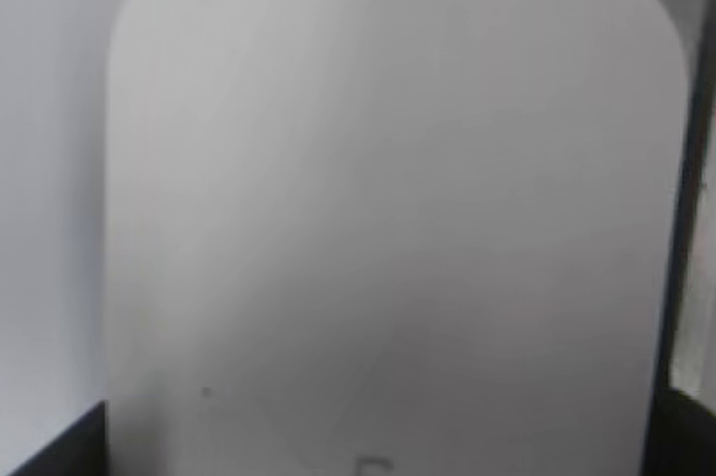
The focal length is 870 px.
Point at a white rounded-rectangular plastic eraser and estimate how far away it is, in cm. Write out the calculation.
Position in the image: (391, 151)
Endpoints: (107, 327), (656, 327)
Span in the image = 656 - 107 = 549 px
Real span ~ 6.3 cm
Depth = focal length * real span / span in the image = 870 * 6.3 / 549 = 10.0 cm
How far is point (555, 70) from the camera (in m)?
0.095
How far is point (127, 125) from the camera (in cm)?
9.7
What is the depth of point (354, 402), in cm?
10.1
